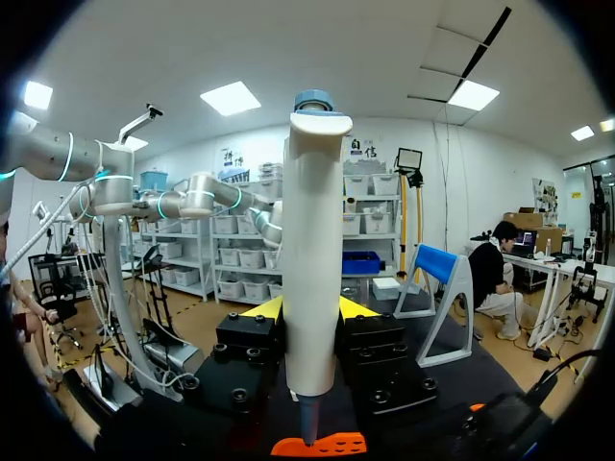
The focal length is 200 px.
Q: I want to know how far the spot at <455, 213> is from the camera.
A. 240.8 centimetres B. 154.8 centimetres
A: A
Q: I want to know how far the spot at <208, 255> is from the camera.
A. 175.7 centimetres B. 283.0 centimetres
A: B
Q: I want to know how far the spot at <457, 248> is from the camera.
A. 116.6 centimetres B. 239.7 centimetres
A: B
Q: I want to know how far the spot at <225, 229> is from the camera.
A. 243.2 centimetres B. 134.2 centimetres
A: A
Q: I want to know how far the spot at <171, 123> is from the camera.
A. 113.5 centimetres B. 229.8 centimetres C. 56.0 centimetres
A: B
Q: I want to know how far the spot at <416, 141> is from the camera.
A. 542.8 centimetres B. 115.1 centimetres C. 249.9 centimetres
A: C
